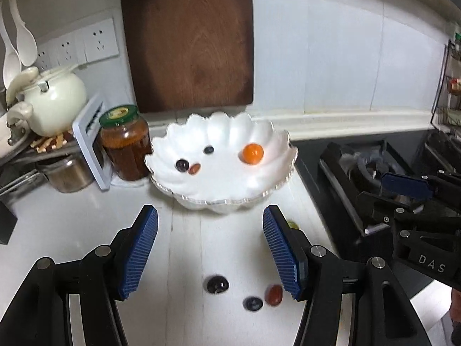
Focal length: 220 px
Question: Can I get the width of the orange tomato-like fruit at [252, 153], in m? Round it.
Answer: around 0.05 metres

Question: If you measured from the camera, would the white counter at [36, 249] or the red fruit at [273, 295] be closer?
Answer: the red fruit

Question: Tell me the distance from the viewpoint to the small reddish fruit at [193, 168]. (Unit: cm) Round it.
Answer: around 44 centimetres

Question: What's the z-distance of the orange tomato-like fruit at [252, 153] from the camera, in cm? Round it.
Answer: around 44 centimetres

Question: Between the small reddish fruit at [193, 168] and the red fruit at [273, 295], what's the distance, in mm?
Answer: around 283 millimetres

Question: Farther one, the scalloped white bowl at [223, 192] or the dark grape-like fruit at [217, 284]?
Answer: the scalloped white bowl

